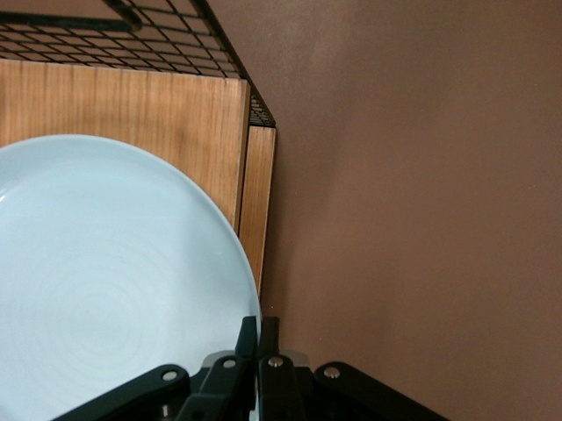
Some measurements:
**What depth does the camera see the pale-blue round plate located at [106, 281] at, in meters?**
About 0.164 m.

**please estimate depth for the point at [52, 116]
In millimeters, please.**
Depth: 163 mm.

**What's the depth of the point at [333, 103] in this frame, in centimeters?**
30.7 cm, roughly.

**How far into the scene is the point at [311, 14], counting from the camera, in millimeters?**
Looks like 300 mm.

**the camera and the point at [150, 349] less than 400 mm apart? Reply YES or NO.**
YES

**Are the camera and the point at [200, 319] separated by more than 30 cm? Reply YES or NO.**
NO

